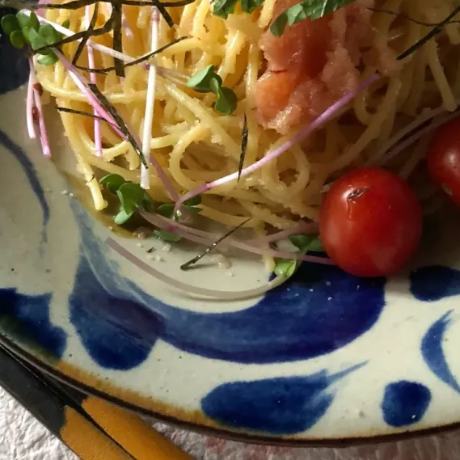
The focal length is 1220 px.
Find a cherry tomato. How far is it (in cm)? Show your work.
Position in the image: (369, 221)
Endpoints: (369, 168), (372, 275)
Span in pixels = √((372 - 369)² + (275 - 168)²) = 107 px
Real span ≈ 2.8 cm
Distance from the camera = focal length × real span / span in pixels = 1220 × 2.8 / 107 = 31.9 cm
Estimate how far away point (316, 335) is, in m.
0.308
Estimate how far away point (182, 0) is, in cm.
36.4
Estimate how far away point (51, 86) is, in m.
0.373
